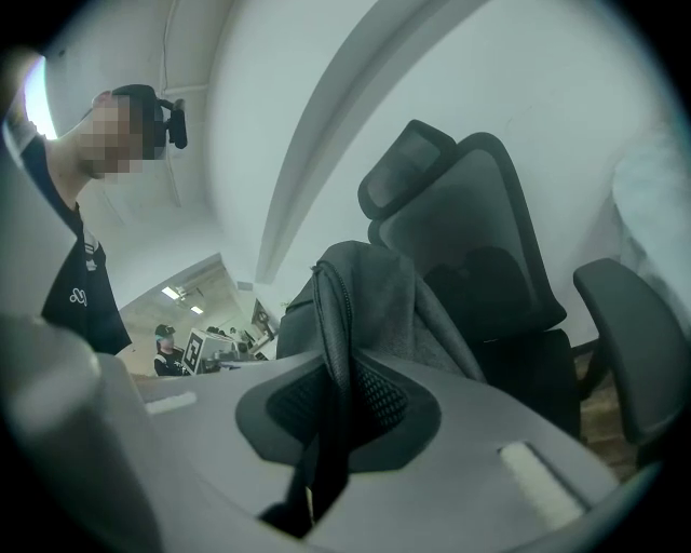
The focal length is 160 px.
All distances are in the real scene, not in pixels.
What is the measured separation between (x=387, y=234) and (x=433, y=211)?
0.207 m

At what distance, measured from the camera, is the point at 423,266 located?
54.8cm

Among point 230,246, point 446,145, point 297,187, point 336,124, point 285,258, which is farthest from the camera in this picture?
point 230,246

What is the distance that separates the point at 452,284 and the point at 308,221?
88.7cm

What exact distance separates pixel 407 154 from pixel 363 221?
14.20 inches

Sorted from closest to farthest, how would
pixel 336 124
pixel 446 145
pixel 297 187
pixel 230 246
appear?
pixel 446 145 → pixel 336 124 → pixel 297 187 → pixel 230 246

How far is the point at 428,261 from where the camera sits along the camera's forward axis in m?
0.531

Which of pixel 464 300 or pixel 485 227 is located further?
pixel 464 300

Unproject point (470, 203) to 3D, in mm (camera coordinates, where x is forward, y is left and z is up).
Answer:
(375, -352, 196)

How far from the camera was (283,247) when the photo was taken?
1.414 metres

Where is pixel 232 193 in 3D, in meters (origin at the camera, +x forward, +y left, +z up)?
(1.245, 1.042, 0.731)

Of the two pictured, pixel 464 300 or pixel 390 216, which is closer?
pixel 464 300

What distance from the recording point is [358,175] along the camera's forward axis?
2.135ft

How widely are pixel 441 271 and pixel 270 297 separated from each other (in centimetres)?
213.1

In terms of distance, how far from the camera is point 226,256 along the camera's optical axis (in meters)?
2.067

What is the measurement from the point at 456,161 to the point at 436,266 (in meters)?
0.330

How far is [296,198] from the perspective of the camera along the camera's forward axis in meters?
0.987

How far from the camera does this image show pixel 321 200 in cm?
86.6

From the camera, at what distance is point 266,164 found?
749 mm

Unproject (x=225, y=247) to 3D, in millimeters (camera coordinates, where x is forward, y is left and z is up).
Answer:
(2096, 1791, 374)

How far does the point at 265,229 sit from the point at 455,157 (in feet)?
3.879

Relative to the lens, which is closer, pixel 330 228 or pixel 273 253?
pixel 330 228

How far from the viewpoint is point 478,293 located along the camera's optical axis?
41.7 centimetres
